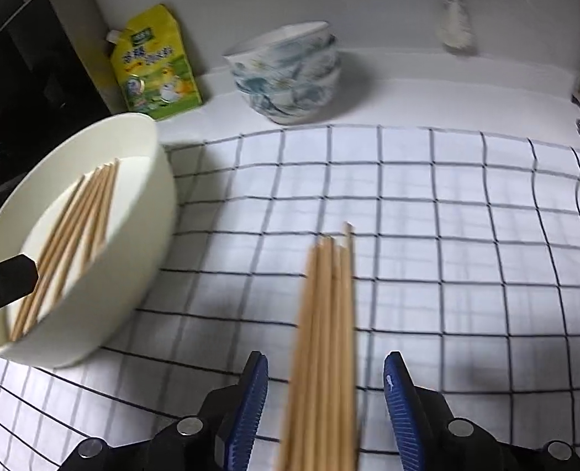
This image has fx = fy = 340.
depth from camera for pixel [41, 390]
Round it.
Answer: Approx. 0.24 metres
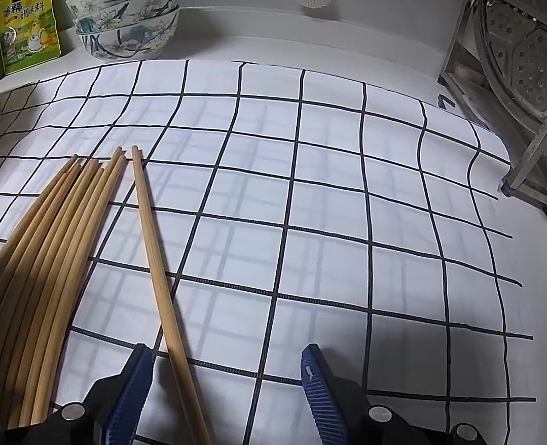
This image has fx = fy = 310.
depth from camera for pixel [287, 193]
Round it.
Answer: Approx. 0.18 metres
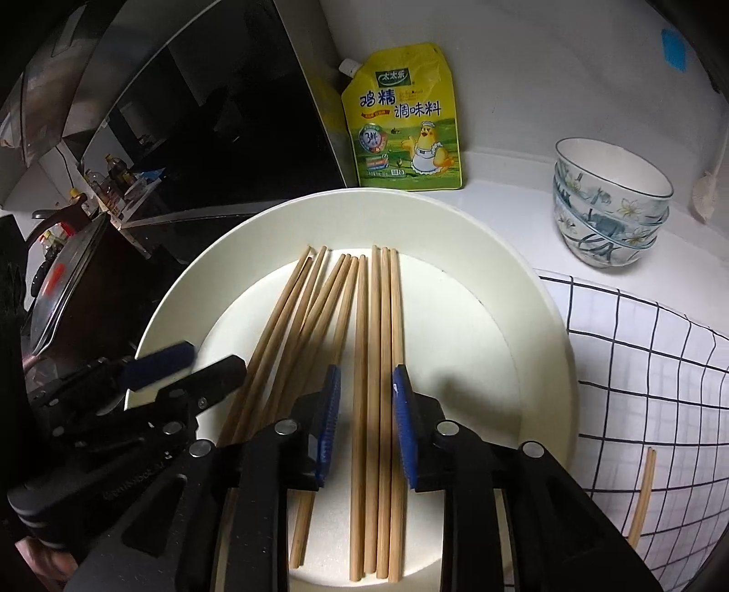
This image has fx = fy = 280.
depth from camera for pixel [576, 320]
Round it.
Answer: Approx. 0.17 metres
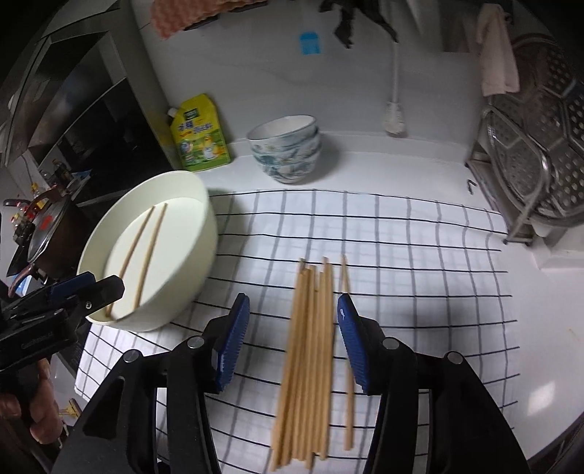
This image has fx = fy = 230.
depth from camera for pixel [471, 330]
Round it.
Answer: Approx. 0.20 metres
